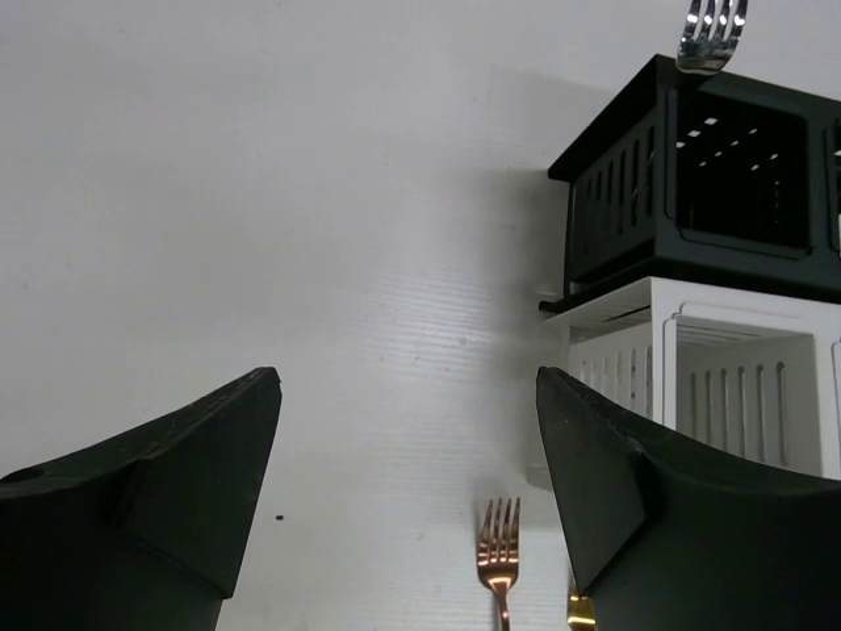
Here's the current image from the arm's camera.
Question: From the camera's view, does the copper fork at (497,555) add to the count of things on the gripper's right side?
(a) yes
(b) no
Answer: (a) yes

Question: If this photo were turned upside down, would the copper fork at (497,555) show up to the right or left of the silver fork at (711,36)?
(a) left
(b) right
Answer: (b) right

Question: If you read the image row by row starting at the bottom edge, which of the copper fork at (497,555) or the silver fork at (711,36) comes up first?
(a) the silver fork
(b) the copper fork
Answer: (b) the copper fork

Question: Sweeping upward from the bottom border of the picture, would the copper fork at (497,555) be reached after the silver fork at (711,36)?
(a) no
(b) yes
Answer: (a) no

